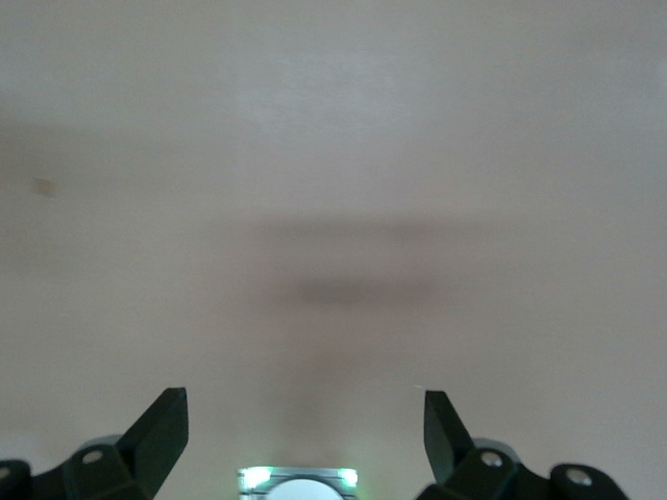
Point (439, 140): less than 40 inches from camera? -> Yes.
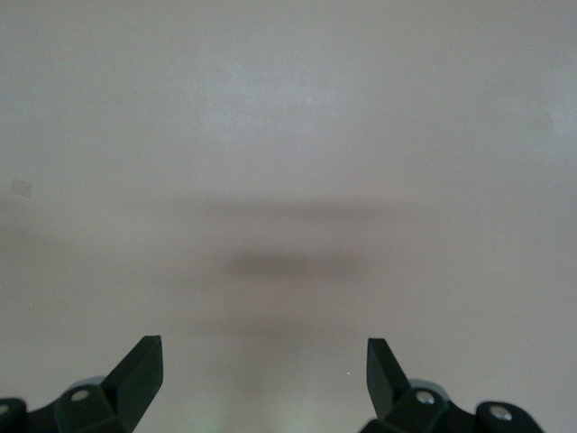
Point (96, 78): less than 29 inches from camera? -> Yes.
